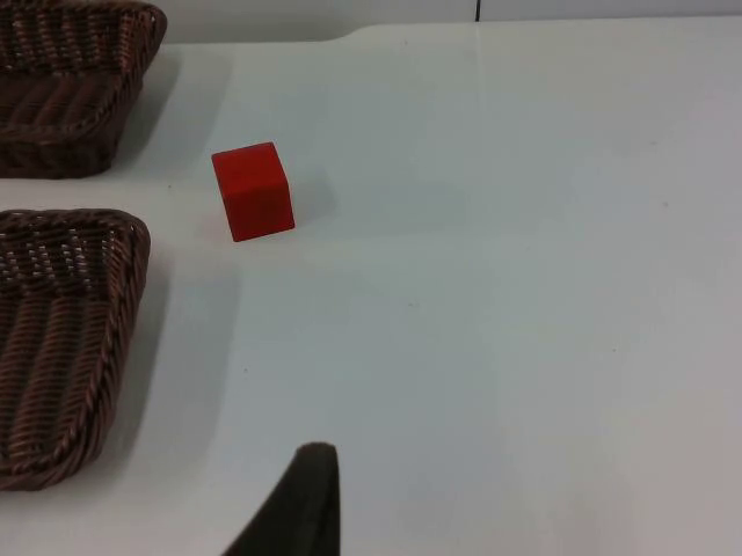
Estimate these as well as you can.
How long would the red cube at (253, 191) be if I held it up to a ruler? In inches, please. around 2.7 inches
